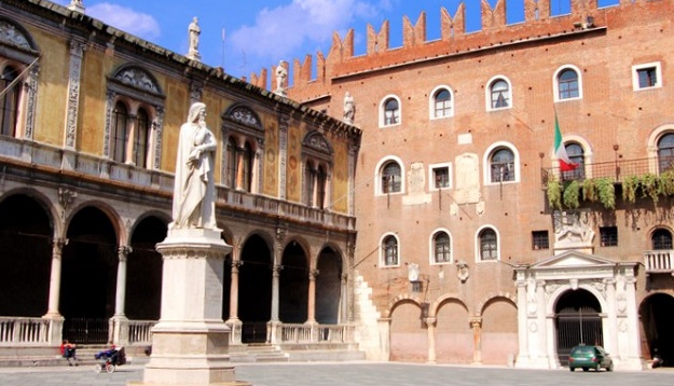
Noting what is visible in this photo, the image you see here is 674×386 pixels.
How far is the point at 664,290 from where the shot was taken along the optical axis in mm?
25820

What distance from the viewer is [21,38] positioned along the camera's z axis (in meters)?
20.8

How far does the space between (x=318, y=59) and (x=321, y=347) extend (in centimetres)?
1219

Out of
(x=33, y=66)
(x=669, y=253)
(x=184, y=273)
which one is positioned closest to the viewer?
(x=184, y=273)

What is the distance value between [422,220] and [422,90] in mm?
5038

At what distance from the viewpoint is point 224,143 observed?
1058 inches

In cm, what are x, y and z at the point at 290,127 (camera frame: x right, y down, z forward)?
(-167, -235, 2996)

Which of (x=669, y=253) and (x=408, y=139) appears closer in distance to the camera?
(x=669, y=253)

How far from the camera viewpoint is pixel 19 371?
59.9 feet

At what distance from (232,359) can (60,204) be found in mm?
6744

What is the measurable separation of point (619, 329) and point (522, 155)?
6.85m

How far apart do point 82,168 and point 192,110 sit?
35.4ft

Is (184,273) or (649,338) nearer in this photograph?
(184,273)

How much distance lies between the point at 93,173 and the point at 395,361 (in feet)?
45.8

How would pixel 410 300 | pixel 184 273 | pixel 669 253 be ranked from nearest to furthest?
pixel 184 273 < pixel 669 253 < pixel 410 300

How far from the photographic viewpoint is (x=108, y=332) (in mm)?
24132

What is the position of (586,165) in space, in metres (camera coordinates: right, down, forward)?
(8.52, -0.94, 28.27)

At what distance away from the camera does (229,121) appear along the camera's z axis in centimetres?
2715

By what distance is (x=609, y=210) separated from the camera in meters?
27.4

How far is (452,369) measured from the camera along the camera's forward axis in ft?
82.9

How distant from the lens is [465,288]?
97.2 ft

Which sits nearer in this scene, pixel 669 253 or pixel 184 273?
pixel 184 273

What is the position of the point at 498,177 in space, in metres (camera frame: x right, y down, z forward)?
(5.80, -0.56, 29.74)
